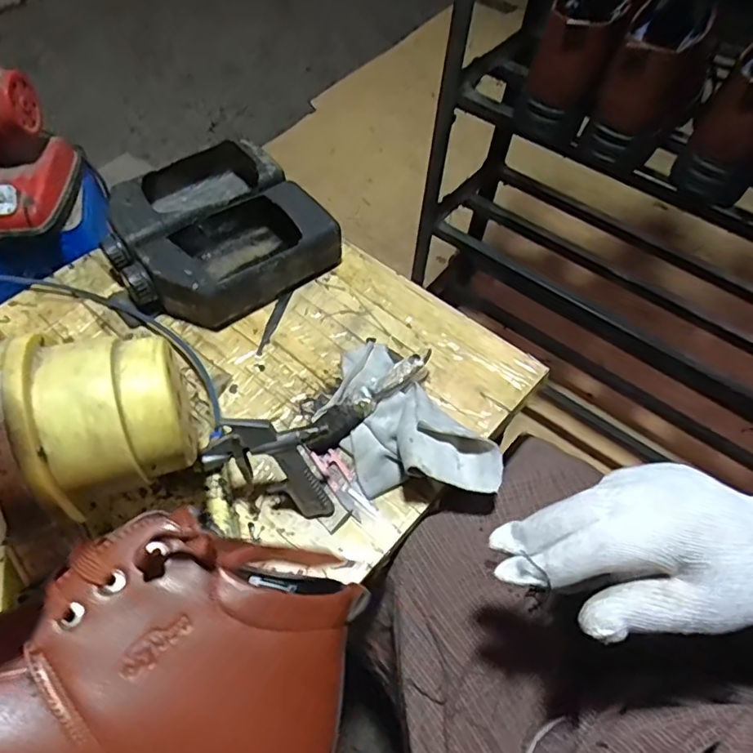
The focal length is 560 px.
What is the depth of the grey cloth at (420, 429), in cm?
52.5
